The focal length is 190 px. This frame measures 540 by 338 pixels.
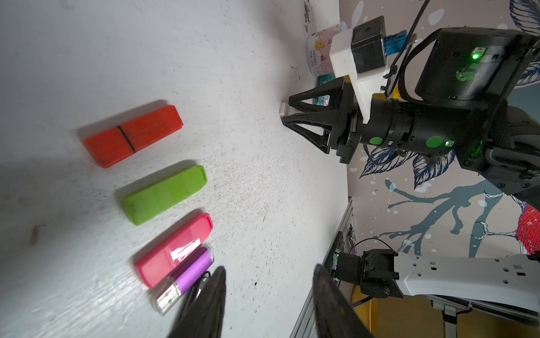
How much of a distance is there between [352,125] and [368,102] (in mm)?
27

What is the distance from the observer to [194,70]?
156 mm

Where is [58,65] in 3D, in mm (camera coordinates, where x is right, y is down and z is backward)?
(-103, -46, -92)

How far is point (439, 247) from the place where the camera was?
2.057 ft

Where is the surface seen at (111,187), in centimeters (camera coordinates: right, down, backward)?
(-9.2, 1.2, -11.0)

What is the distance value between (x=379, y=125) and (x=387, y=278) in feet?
1.079

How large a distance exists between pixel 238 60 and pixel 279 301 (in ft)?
0.993

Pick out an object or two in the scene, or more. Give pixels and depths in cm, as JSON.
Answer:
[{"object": "purple drive", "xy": [194, 270], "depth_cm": 14.8}]

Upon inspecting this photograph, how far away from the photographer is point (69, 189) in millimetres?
96

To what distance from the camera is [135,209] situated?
11.4 cm

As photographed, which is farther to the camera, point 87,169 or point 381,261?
point 381,261

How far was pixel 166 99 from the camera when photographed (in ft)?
0.447

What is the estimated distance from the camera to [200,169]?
0.152m

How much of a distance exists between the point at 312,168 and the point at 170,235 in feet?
0.978

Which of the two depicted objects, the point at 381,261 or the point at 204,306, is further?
the point at 381,261

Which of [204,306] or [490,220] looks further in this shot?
[490,220]

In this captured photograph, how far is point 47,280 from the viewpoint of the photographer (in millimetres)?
90

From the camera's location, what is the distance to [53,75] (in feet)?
0.298
